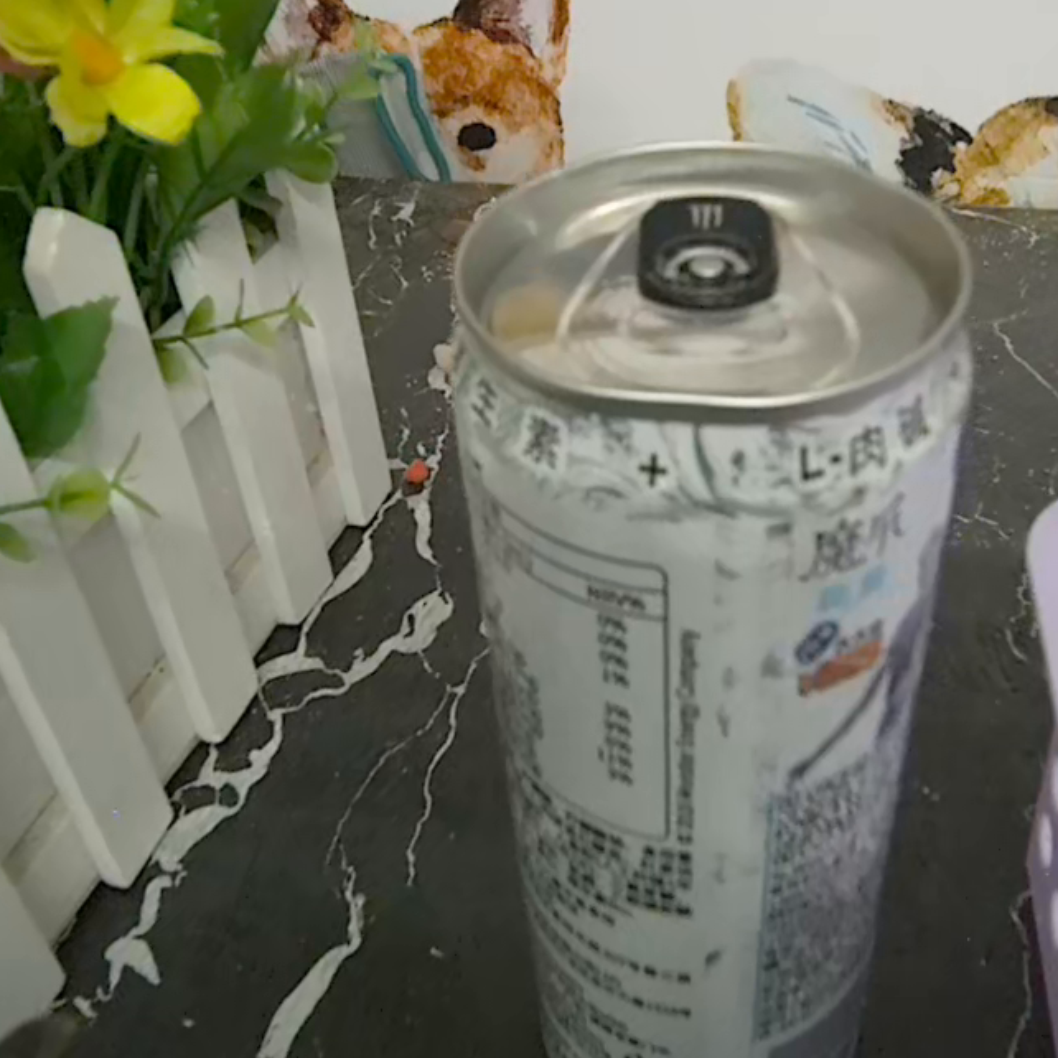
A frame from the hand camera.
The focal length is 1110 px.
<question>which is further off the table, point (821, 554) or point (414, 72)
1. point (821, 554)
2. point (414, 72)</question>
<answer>1.</answer>
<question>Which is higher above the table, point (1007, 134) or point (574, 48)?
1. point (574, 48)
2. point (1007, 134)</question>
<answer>1.</answer>
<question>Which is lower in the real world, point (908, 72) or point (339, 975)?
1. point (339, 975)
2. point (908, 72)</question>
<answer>1.</answer>
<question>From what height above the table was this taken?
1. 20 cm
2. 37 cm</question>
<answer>1.</answer>
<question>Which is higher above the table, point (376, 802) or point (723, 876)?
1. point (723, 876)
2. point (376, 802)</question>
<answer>1.</answer>
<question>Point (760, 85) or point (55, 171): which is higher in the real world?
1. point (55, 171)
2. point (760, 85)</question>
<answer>1.</answer>
